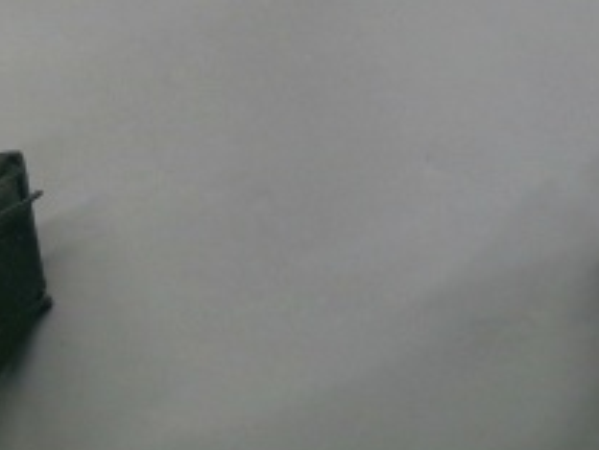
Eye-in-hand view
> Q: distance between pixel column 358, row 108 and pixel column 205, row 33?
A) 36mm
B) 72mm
A) 36mm
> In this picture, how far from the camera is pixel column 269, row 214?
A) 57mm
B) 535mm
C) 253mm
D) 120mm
D) 120mm
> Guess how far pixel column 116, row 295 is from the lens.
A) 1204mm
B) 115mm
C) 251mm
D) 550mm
B) 115mm
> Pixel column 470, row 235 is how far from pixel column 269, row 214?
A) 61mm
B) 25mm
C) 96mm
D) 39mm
D) 39mm
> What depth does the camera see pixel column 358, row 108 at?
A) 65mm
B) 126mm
B) 126mm
